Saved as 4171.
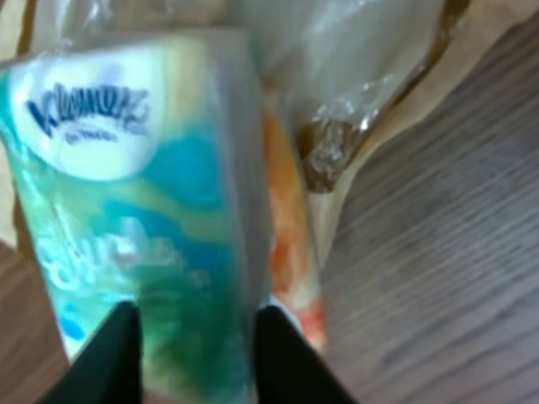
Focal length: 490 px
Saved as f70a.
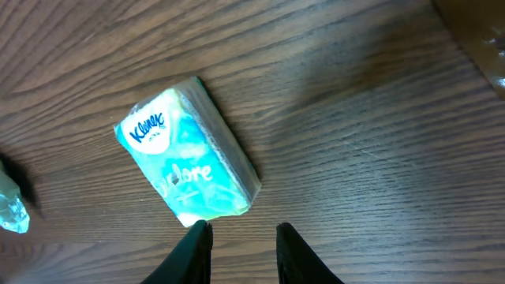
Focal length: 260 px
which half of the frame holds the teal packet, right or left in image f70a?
Left

